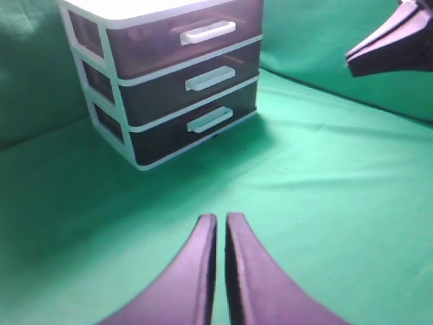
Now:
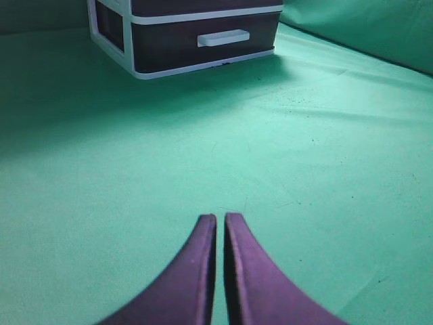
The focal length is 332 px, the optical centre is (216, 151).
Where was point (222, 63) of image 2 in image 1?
[212, 136]
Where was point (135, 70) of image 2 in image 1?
[137, 162]
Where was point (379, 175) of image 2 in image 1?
[354, 250]
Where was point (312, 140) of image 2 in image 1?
[295, 218]
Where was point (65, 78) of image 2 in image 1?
[78, 184]
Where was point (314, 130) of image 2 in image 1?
[297, 205]
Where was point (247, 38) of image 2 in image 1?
[231, 114]
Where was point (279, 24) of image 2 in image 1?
[260, 71]
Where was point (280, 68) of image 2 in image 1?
[263, 131]
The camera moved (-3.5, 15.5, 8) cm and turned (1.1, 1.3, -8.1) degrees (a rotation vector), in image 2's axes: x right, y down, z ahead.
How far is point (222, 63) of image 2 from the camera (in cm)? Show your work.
Match in image 1: (212, 136)
Lens distortion: small
Without the rotation = (212, 136) rotated by (-1.1, -1.3, 8.1) degrees = (206, 141)
Shift in y = 141 - 63 = 78 px
Pixels from centre = 141 - 151 = -10 px
Depth = (focal length × move down - pixels from centre × move ahead) / shift = (332 × 15.5 - (-10) × 8) / 78 = (5146 - (-80)) / 78 = 5226 / 78 = 67.0 cm
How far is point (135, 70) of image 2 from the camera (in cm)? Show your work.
Match in image 1: (137, 162)
Lens distortion: small
Without the rotation = (137, 162) rotated by (-1.1, -1.3, 8.1) degrees = (128, 157)
Shift in y = 157 - 70 = 87 px
Pixels from centre = 157 - 151 = 6 px
Depth = (focal length × move down - pixels from centre × move ahead) / shift = (332 × 15.5 - 6 × 8) / 87 = (5146 - 48) / 87 = 5098 / 87 = 58.6 cm
